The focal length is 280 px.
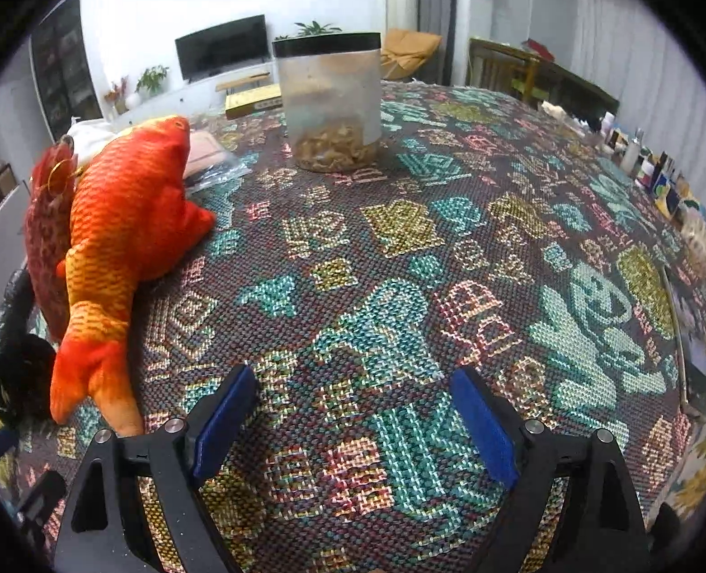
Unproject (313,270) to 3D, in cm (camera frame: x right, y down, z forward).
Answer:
(-2.2, -0.9, 15.3)

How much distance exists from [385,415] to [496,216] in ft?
0.518

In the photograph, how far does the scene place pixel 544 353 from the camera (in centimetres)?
11.6

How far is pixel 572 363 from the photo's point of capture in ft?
0.363

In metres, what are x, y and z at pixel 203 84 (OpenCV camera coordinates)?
(-1.374, -1.890, 1.807)

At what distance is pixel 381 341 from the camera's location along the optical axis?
0.415 ft

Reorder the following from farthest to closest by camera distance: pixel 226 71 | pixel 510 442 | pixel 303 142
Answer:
pixel 226 71 → pixel 303 142 → pixel 510 442

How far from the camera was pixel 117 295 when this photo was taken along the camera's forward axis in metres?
0.111

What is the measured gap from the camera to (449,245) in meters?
0.164

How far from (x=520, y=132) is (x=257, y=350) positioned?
44.0 cm

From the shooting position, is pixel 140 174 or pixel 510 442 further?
pixel 140 174

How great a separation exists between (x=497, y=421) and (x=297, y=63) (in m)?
0.231

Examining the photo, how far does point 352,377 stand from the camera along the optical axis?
116 mm

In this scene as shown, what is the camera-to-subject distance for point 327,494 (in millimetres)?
85

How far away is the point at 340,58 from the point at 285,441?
22.7 centimetres

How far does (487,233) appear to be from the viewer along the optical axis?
0.563 ft

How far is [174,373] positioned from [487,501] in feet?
0.506

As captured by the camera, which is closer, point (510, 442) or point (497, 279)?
point (510, 442)

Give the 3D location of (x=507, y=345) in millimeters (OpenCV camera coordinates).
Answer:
(77, 29, 121)

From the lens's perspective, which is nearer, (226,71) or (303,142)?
(303,142)

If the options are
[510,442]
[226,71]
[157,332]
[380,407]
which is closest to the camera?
[510,442]

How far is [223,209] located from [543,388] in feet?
0.781

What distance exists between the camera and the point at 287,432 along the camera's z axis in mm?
101
